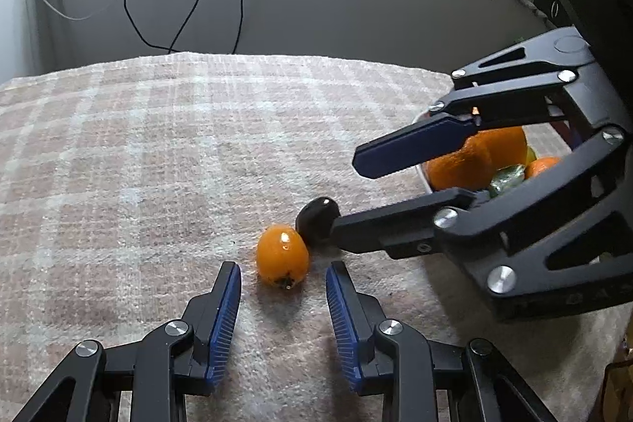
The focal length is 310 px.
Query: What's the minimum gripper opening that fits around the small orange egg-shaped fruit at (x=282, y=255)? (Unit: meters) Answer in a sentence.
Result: The real-world width of the small orange egg-shaped fruit at (x=282, y=255) is close to 0.02 m.
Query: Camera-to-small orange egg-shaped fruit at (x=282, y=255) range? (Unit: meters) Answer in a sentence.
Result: In this image, the depth of the small orange egg-shaped fruit at (x=282, y=255) is roughly 0.12 m.
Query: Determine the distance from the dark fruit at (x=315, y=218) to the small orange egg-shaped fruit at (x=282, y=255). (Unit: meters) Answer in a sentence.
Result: A straight line from the dark fruit at (x=315, y=218) to the small orange egg-shaped fruit at (x=282, y=255) would be 0.03 m long.
